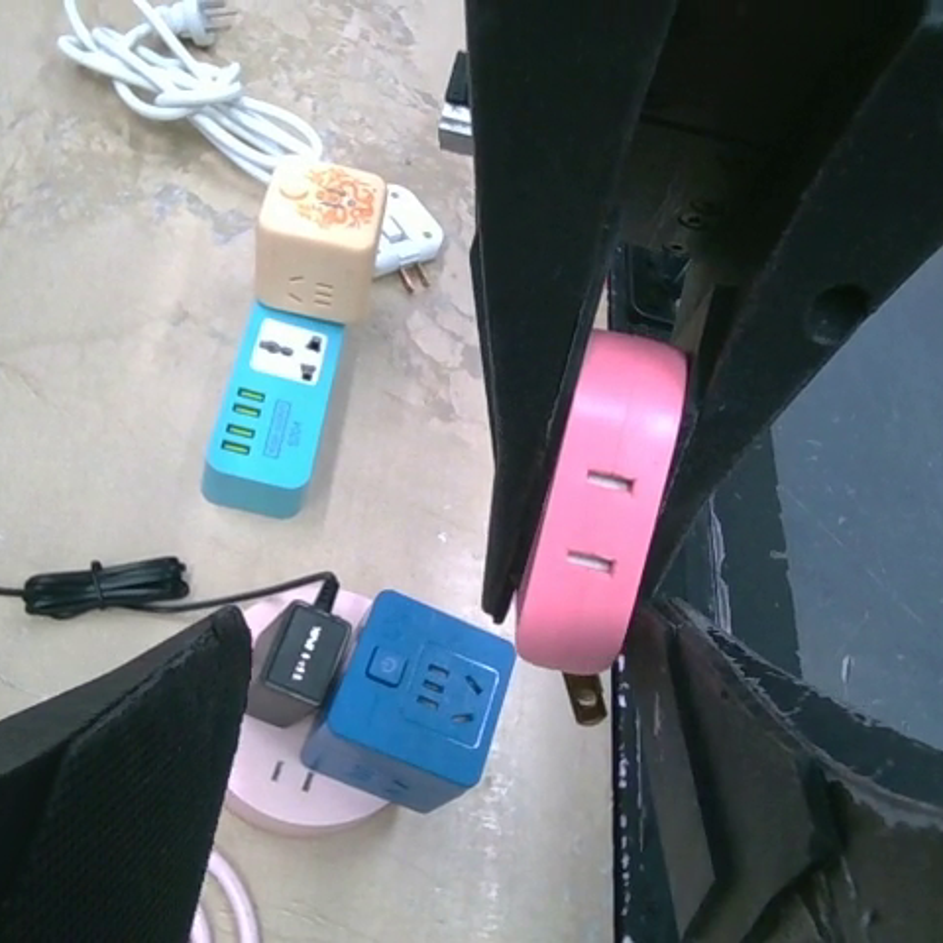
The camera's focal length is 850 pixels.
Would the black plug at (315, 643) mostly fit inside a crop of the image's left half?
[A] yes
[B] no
[A]
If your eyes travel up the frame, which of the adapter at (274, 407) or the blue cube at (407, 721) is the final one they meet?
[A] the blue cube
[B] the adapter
[B]
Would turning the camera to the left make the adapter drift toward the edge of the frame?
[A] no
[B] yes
[A]
